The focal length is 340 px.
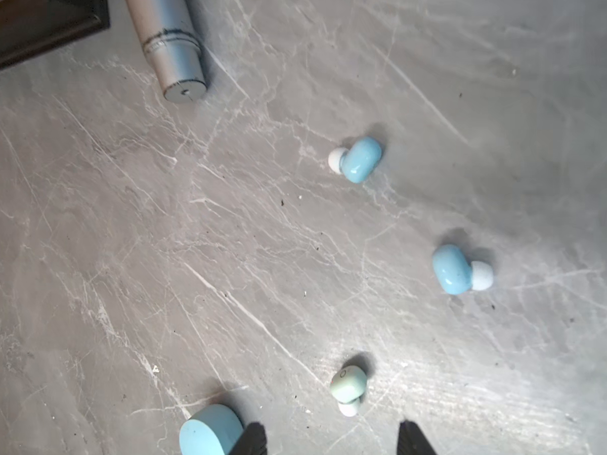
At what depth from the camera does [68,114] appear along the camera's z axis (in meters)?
0.297

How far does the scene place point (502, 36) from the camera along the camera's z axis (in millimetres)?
140

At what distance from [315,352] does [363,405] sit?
39 mm

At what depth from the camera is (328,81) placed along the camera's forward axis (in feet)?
0.595

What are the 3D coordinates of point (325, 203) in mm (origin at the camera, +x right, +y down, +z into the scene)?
(13, -12, 188)

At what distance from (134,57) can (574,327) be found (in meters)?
0.299

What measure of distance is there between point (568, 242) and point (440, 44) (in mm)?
98

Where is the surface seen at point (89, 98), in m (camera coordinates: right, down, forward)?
(-0.163, -0.092, 0.282)

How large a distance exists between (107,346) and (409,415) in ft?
0.843

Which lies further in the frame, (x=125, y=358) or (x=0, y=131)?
(x=0, y=131)

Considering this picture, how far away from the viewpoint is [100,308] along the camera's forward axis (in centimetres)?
30.1

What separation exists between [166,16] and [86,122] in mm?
132

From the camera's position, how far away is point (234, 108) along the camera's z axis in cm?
21.3

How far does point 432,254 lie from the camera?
0.528 ft

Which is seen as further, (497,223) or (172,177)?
(172,177)

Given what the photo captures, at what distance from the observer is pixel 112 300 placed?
291mm

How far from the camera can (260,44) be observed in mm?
200

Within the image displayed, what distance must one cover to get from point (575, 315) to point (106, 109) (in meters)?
0.318

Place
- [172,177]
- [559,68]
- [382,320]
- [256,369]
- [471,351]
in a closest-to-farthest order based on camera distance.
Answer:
[559,68] < [471,351] < [382,320] < [256,369] < [172,177]

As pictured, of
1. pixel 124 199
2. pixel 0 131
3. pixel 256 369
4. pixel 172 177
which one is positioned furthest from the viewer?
pixel 0 131

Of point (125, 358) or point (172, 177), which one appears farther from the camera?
point (125, 358)

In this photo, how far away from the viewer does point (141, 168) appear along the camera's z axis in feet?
0.849

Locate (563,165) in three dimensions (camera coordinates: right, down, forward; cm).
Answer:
(10.7, -2.4, 13.2)
